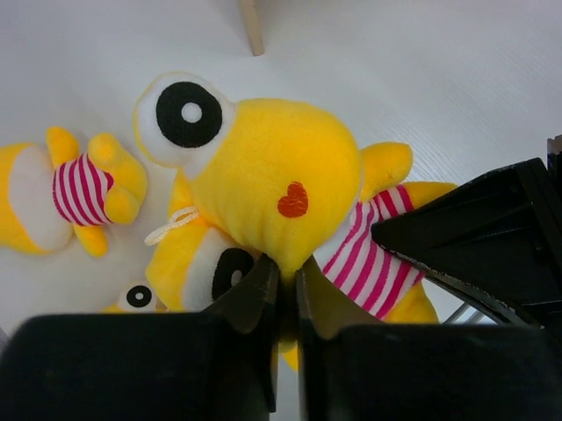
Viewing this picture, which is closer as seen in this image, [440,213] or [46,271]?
[440,213]

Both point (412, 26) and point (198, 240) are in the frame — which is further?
point (412, 26)

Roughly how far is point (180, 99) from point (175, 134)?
0.01 metres

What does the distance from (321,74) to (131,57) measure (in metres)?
0.24

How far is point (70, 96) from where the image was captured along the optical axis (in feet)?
1.42

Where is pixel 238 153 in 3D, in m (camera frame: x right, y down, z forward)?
(-0.017, -0.021, 0.126)

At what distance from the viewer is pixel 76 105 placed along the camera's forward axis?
433 mm

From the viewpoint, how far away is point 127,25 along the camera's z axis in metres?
0.44

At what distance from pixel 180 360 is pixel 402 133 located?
1.377 ft

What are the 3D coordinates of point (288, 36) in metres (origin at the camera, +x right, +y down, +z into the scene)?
(0.004, -0.219, 0.427)

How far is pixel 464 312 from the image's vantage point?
0.39 m

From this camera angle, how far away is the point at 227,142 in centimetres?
12.8

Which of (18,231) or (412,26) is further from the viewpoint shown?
(412,26)

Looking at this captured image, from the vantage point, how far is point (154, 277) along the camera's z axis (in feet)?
0.48

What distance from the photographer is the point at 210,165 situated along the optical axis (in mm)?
130

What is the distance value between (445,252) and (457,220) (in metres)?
0.02

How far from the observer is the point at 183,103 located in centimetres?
12.7

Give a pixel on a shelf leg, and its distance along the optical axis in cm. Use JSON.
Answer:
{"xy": [252, 26], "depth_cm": 36.6}
